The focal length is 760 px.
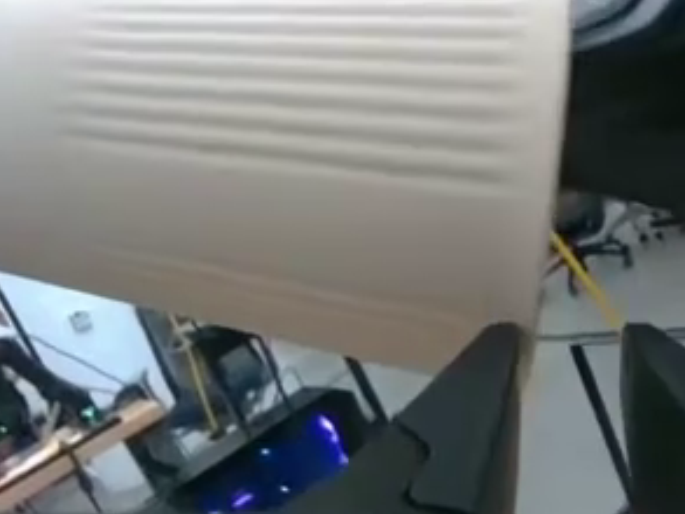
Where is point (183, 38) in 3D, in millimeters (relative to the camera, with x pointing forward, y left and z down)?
(130, 25, -36)

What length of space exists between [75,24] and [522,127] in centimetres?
8.3

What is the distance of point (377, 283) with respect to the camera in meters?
0.11

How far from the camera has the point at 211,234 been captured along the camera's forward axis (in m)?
0.12

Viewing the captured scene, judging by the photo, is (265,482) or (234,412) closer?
(265,482)

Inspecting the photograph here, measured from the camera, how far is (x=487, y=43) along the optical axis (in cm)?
10.5

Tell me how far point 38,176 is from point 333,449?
7.408ft

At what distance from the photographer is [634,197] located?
0.507ft

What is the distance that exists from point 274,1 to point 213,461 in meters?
2.22

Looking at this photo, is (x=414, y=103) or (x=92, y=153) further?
(x=92, y=153)

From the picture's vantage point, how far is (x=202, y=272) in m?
0.13

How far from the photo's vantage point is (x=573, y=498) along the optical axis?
94.83 inches

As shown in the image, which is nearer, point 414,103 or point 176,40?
point 414,103

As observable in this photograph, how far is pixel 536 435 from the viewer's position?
3.00 meters

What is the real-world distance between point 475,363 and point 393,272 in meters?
0.03

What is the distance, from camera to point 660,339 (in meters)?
0.09

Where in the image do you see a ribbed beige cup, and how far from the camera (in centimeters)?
(218, 155), 12.2 centimeters

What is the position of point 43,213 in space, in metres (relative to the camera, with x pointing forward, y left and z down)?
(0.141, 0.049, -0.008)
